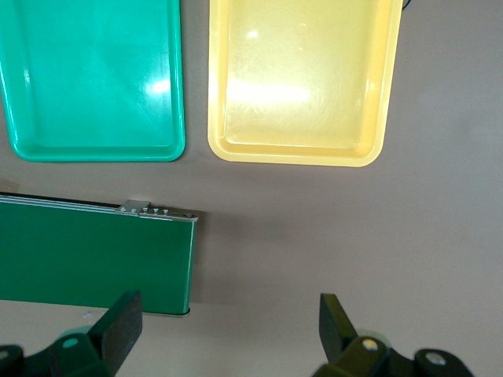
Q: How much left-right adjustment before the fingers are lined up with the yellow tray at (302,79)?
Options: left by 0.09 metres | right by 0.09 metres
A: right by 0.09 metres
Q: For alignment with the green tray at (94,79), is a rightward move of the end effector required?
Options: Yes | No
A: No
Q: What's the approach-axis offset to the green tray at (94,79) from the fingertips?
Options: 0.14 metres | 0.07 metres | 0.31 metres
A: 0.31 metres
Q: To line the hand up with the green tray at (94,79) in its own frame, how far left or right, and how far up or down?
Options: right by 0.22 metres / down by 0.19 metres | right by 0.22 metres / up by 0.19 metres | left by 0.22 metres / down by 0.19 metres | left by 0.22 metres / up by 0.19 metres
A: left by 0.22 metres / up by 0.19 metres
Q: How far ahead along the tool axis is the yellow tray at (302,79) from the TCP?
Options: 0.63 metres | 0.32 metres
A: 0.32 metres
